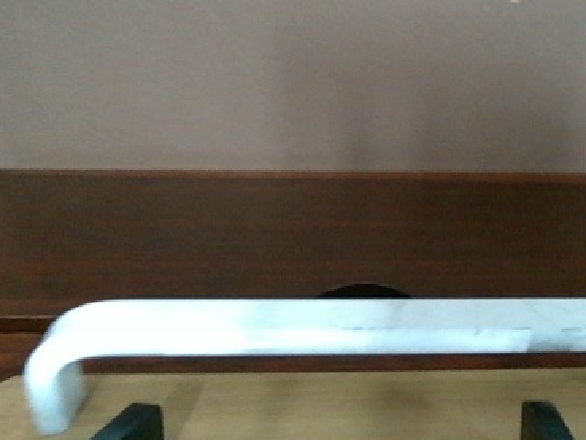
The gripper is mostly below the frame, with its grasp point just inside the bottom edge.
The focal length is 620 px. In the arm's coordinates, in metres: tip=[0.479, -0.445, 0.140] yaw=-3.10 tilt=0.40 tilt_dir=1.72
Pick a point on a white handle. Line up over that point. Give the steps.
White handle: at (113, 328)
Going straight down, the gripper lands at: (339, 433)
Error right in the image ~ -0.049 m
Error up in the image ~ 0.042 m
Image right, in the arm's axes = (cos(yaw), sin(yaw)) = (cos(-3.10), sin(-3.10)) = (-0.999, -0.042)
Image up, in the arm's axes = (-sin(yaw), cos(yaw)) = (0.042, -0.999)
Move = error right * image right + error up * image up = -0.049 * (-0.999, -0.042) + 0.042 * (0.042, -0.999) = (0.051, -0.040) m
Goal = tip + move = (0.479, -0.445) + (0.051, -0.040) = (0.530, -0.485) m
Length of the move = sqrt(0.051**2 + (-0.040)**2) = 0.065 m
Lined up already (within 0.02 m)? 0.065 >= 0.02, so no
